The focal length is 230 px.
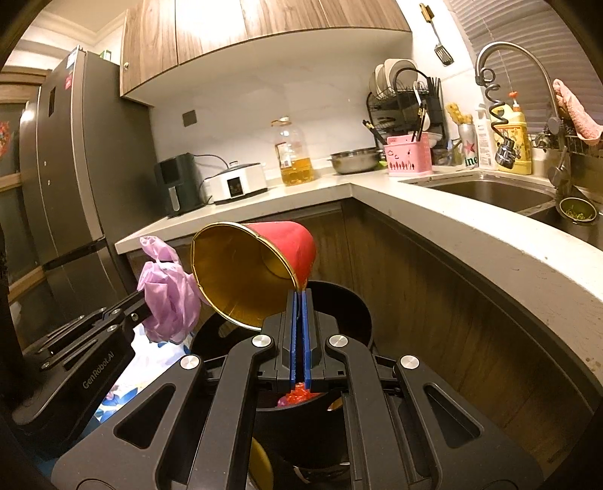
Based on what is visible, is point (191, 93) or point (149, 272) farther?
point (191, 93)

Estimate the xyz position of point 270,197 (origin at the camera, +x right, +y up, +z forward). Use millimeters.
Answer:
(-100, 150, 800)

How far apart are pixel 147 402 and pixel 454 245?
300 mm

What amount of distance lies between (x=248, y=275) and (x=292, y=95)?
1.263m

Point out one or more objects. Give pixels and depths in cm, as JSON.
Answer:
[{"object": "pink bag", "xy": [170, 302], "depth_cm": 13.6}, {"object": "bin", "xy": [339, 309], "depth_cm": 31.7}, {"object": "cup", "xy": [260, 271], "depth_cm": 17.5}]

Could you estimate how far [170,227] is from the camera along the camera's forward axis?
29.33 inches

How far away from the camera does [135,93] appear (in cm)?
77.9

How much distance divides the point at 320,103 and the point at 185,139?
0.810 meters

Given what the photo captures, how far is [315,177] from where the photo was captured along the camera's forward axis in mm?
1188

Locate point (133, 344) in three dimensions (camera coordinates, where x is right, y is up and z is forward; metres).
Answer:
(-0.363, -0.230, 0.369)

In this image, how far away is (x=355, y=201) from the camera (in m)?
0.750

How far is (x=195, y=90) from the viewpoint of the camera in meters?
1.060

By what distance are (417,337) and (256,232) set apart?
484mm

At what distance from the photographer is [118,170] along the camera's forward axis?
804 mm

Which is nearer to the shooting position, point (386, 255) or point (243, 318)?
point (243, 318)

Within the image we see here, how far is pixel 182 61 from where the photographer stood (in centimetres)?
71.3

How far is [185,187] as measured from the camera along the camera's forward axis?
102.7 centimetres

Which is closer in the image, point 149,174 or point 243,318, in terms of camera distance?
point 243,318
